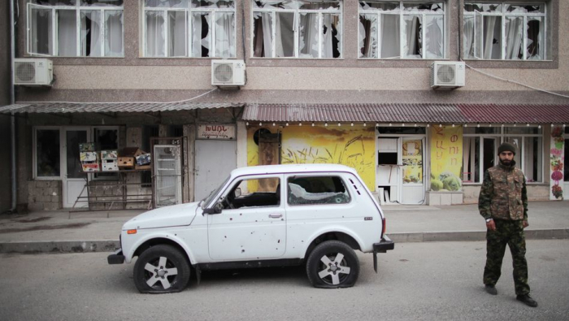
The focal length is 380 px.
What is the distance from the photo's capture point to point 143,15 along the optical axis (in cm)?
1178

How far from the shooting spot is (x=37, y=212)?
36.9ft

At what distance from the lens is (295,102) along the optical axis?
11.5 meters

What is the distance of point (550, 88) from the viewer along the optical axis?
11.9 meters

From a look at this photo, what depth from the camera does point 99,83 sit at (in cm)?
1137

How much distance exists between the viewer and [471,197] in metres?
11.8

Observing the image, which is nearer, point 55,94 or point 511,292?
point 511,292

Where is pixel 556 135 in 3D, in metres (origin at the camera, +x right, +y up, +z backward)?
(8.41, 0.78, -11.91)

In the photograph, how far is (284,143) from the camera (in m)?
11.5

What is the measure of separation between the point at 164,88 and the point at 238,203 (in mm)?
6858

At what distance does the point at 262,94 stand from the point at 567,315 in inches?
354

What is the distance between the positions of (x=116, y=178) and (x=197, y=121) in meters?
3.02

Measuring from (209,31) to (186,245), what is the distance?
28.0 ft

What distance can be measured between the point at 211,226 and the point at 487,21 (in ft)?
37.9

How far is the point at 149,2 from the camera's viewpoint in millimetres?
11836

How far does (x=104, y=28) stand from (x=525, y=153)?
45.1 ft

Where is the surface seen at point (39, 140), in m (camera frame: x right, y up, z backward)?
(-7.49, 0.62, -11.76)

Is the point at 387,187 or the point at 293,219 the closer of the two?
the point at 293,219

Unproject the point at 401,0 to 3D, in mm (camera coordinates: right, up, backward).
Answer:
(3653, 4980, -11969)

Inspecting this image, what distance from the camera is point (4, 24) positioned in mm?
11039
